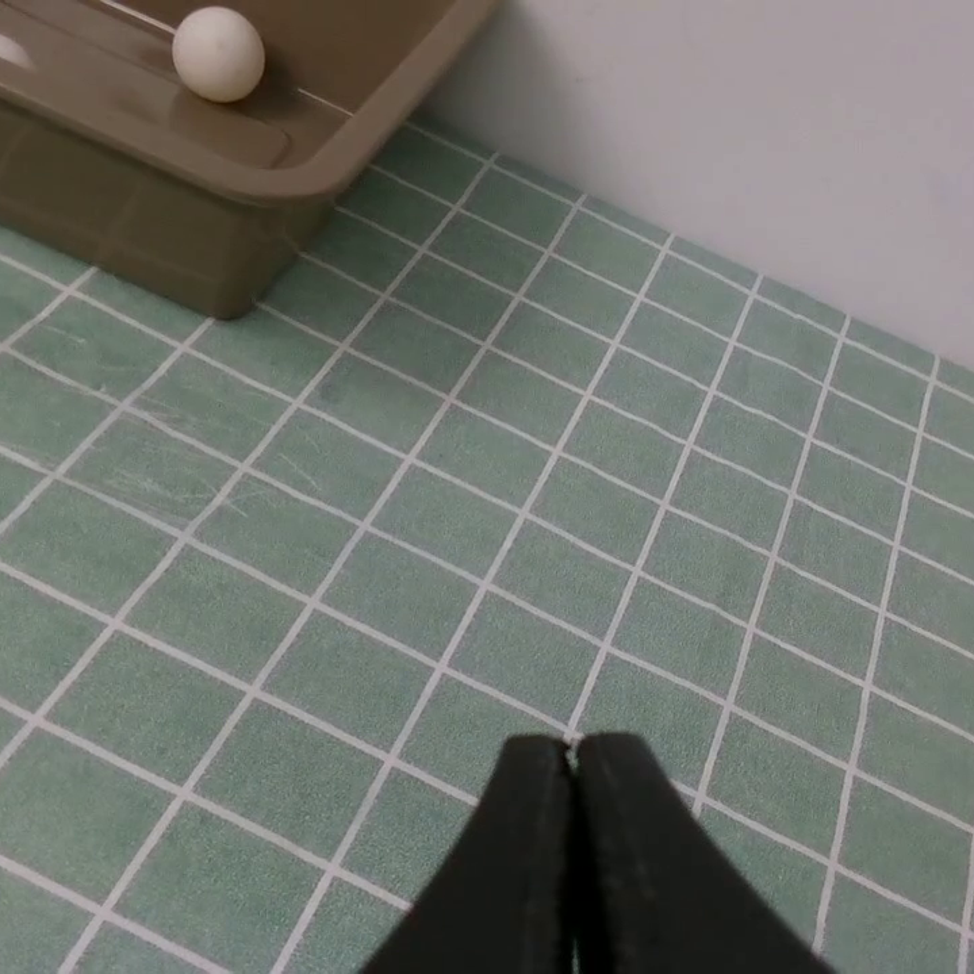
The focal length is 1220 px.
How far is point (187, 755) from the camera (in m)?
0.364
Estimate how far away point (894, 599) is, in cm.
49.4
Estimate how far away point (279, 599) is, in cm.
40.8
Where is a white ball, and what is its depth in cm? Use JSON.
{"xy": [215, 45], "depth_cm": 54.0}
